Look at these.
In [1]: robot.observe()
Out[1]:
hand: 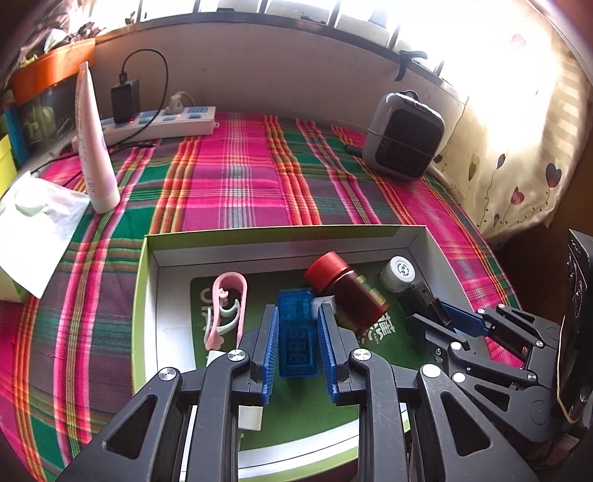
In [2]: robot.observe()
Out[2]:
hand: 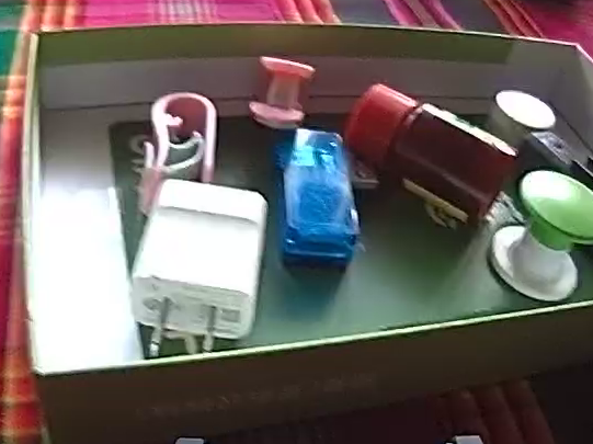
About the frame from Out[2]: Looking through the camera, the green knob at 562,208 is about 20.6 cm away.
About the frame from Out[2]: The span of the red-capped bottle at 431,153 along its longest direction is 5.9 cm.
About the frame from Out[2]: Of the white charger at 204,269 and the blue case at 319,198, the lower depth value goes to the white charger.
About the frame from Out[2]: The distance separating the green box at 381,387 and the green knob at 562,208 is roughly 8.7 cm.
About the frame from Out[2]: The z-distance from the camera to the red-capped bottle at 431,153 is 22.2 cm.
